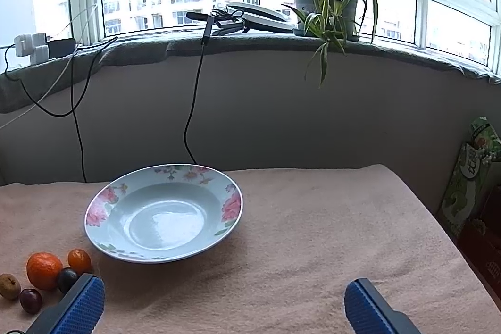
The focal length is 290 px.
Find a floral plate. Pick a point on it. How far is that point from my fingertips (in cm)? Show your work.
Where the fingertips would meet: at (224, 276), depth ≈ 12.9 cm
Floral plate: at (169, 212), depth ≈ 34.6 cm
Forward = object depth − fingertip depth = 34.6 − 12.9 = 21.7 cm
Right of the fingertips ≈ -6.5 cm
Down from the fingertips ≈ -1.8 cm
Straight-line distance = √(forward² + right² + down²) = √(21.7² + (-6.5)² + (-1.8)²) = 22.7 cm
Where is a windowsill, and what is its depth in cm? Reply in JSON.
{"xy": [148, 45], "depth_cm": 44.9}
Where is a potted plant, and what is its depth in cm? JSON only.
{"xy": [329, 1], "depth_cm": 37.3}
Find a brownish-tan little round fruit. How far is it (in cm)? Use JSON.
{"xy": [7, 284], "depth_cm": 22.6}
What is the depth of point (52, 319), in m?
0.074
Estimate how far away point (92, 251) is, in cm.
29.7
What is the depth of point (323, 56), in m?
0.364
